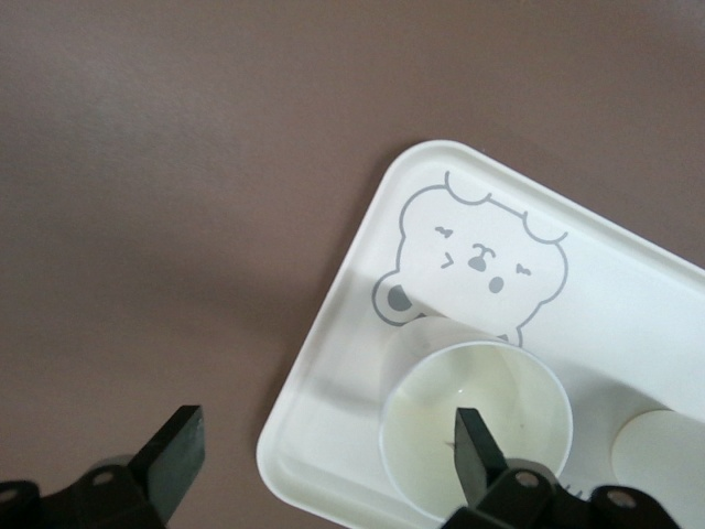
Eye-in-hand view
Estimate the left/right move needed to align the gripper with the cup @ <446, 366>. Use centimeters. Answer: Right by 6.2 cm
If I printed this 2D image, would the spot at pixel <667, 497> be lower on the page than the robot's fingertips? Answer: Yes
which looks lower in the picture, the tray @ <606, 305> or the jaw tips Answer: The jaw tips
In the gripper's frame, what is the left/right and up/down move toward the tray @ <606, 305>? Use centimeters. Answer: Right by 15.5 cm and up by 3.4 cm
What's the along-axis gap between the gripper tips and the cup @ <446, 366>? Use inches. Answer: 3.2 in
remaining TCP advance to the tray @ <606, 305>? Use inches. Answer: 3.3 in
